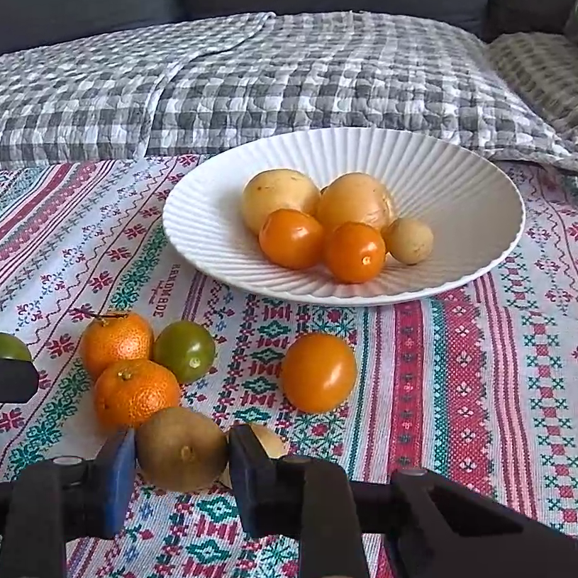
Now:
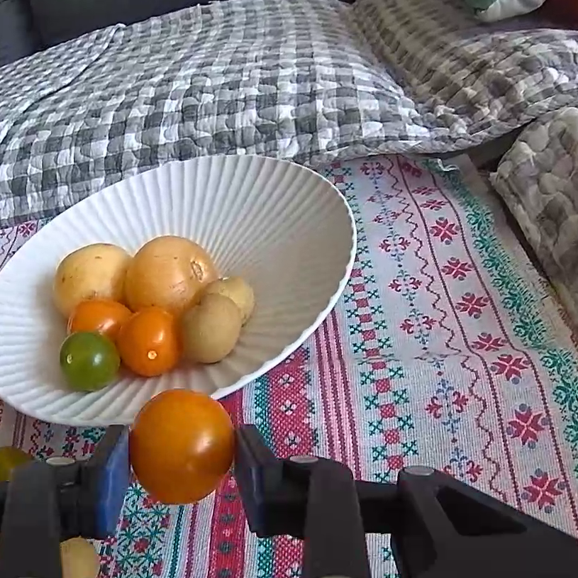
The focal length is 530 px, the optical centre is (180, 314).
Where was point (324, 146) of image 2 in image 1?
[483, 144]
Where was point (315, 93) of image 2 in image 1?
[475, 100]
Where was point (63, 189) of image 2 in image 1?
[231, 131]
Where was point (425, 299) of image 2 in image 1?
[564, 280]
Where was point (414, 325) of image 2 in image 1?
[556, 296]
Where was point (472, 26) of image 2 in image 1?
out of view
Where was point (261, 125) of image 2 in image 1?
[428, 115]
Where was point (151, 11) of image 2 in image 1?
[303, 8]
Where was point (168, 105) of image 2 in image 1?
[342, 81]
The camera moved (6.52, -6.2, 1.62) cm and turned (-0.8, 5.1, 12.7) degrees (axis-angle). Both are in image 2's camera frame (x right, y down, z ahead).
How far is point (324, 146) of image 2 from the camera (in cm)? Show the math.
Match in image 1: (483, 144)
Lens distortion: too large to triangulate
Depth by eye ≈ 33.0 cm
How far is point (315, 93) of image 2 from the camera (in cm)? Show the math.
Match in image 1: (475, 100)
Lens distortion: too large to triangulate
Depth by eye ≈ 35.7 cm
